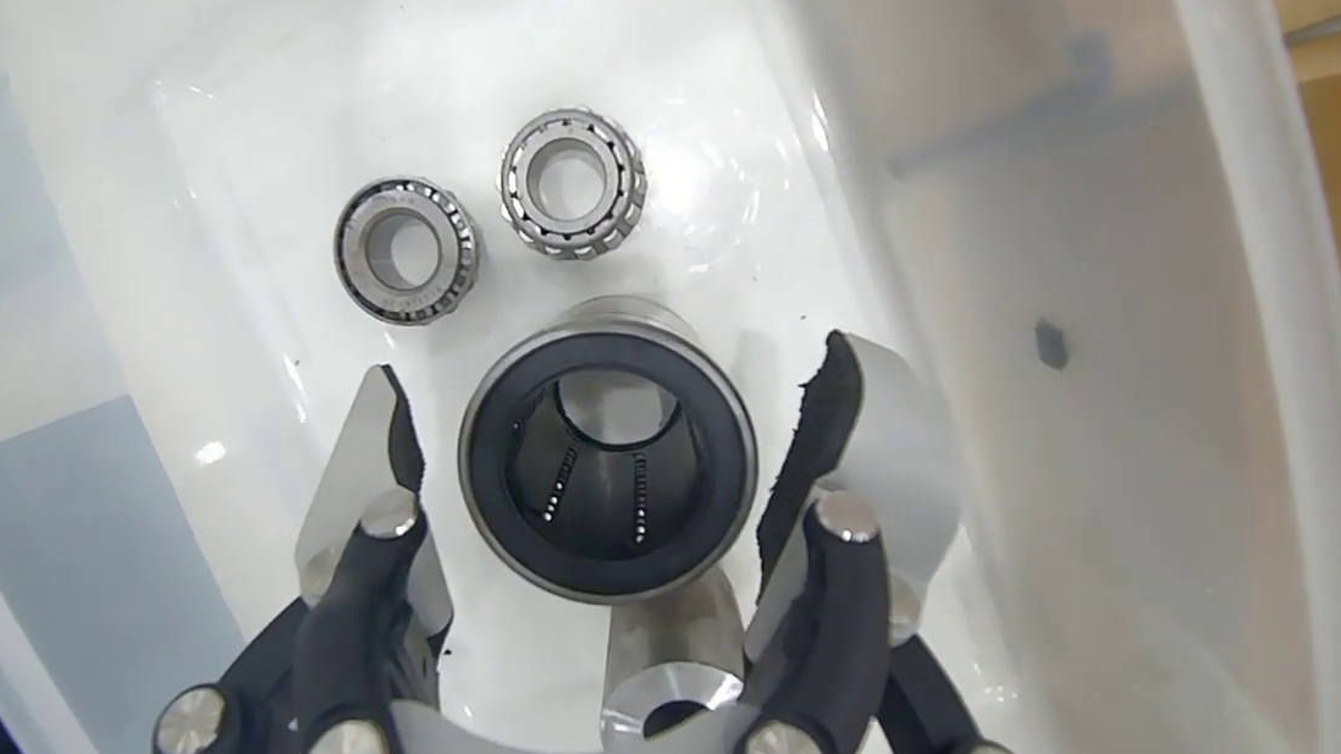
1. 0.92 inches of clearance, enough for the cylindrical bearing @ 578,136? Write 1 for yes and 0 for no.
0
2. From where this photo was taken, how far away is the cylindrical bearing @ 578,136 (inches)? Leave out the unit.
5.5
